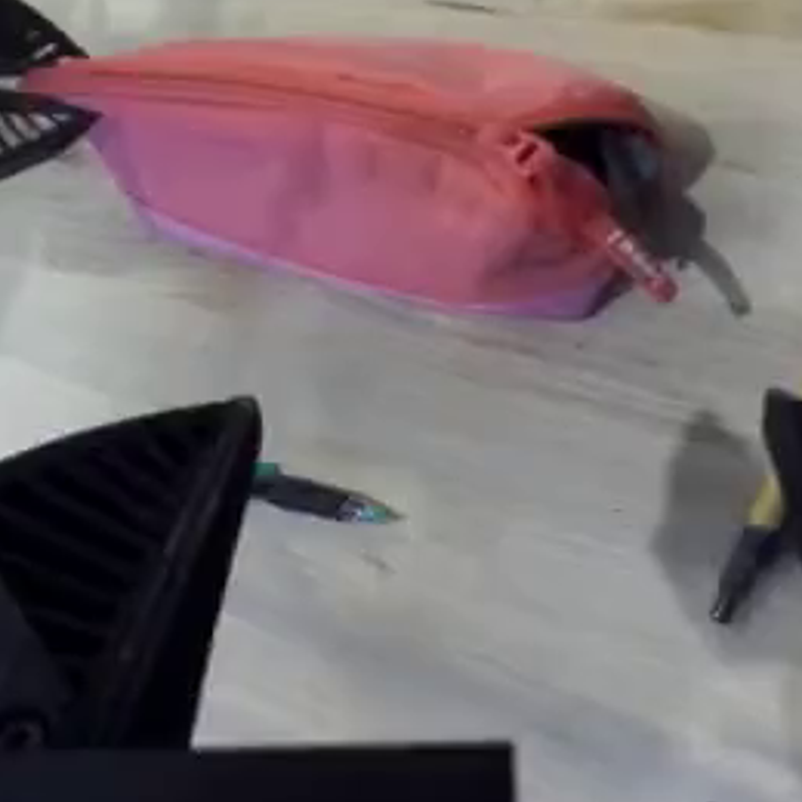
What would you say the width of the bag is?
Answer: 8 centimetres
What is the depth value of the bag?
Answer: 34 centimetres
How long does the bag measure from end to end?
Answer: 19 centimetres
